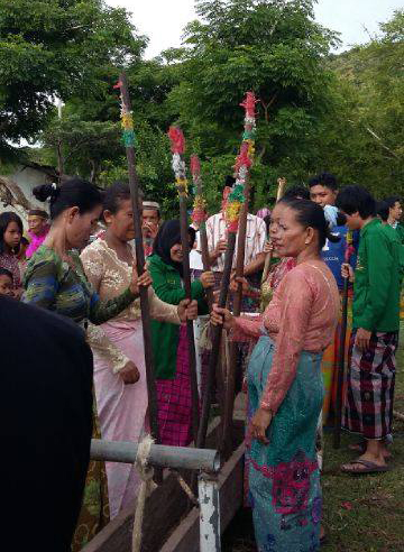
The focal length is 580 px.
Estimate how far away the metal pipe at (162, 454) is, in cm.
137.6
